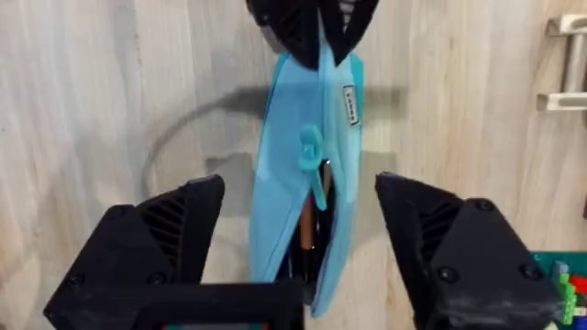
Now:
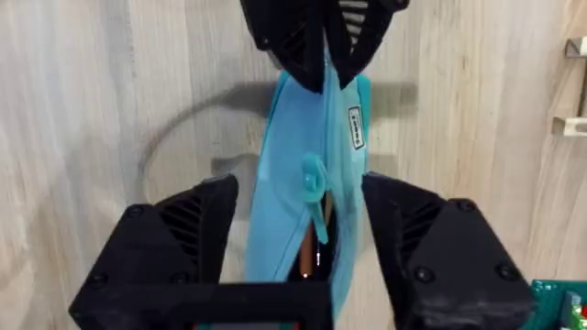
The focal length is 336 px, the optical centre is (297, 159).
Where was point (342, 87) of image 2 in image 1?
[337, 64]
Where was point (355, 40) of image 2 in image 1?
[348, 18]
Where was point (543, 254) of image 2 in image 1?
[532, 226]
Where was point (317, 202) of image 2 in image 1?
[316, 169]
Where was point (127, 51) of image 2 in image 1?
[132, 40]
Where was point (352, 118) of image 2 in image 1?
[347, 96]
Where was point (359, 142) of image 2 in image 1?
[353, 119]
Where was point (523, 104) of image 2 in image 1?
[508, 82]
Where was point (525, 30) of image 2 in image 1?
[508, 12]
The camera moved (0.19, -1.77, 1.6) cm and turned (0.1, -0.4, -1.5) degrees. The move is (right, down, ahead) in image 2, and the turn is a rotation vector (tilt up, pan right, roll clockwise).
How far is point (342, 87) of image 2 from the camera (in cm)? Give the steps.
In image 1: (337, 64)
Lens distortion: small
With the camera's turn undone = (337, 64) rotated by (-0.1, 0.4, 1.5) degrees = (342, 66)
Disparity in y = 66 - 87 = -21 px
Pixels from centre = 66 - 159 = -93 px
Depth = (focal length · move down - pixels from centre · move ahead) / disparity = (336 · (-1.77) - (-93) · 1.6) / (-21) = (-594.72 - (-148.8)) / (-21) = -445.92 / (-21) = 21.2 cm
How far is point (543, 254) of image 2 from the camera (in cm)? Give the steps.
In image 1: (532, 226)
Lens distortion: small
With the camera's turn undone = (532, 226) rotated by (-0.1, 0.4, 1.5) degrees = (534, 233)
Disparity in y = 233 - 254 = -21 px
Pixels from centre = 233 - 159 = 74 px
Depth = (focal length · move down - pixels from centre · move ahead) / disparity = (336 · (-1.77) - 74 · 1.6) / (-21) = (-594.72 - 118.4) / (-21) = -713.12 / (-21) = 34.0 cm
